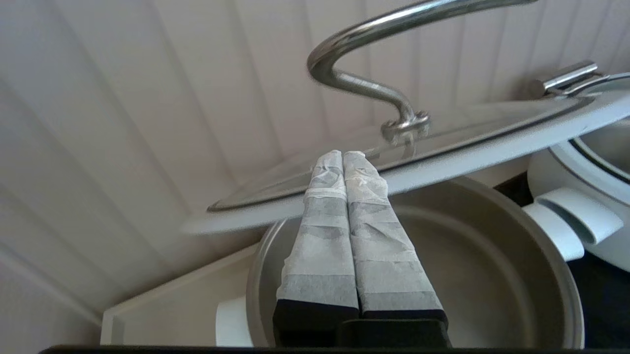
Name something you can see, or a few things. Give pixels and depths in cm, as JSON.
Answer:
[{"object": "pot", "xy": [492, 275], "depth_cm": 40.0}]

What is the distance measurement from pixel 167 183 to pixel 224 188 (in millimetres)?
74

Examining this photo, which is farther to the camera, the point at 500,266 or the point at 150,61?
the point at 500,266

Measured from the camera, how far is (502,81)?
539 mm

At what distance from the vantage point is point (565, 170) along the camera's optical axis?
1.305ft

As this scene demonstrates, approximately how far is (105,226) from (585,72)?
0.754 metres

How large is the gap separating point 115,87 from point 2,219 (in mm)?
205

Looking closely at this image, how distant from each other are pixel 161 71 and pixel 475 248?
1.422 ft

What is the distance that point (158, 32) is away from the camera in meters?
0.313

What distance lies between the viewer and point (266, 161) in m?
0.453

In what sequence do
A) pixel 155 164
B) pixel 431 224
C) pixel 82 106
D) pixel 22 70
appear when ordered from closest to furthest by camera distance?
1. pixel 22 70
2. pixel 82 106
3. pixel 155 164
4. pixel 431 224

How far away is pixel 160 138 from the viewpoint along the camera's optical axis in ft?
1.232

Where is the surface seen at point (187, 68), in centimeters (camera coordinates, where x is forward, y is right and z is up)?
(34.2, -13.7, 11.9)

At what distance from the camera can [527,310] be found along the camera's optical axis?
1.166ft

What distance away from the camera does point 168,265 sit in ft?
1.605

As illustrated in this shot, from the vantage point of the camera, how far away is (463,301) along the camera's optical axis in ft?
1.321

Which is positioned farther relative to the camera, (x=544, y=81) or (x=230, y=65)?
(x=544, y=81)

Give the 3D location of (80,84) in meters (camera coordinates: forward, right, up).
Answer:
(0.313, -0.231, 0.093)
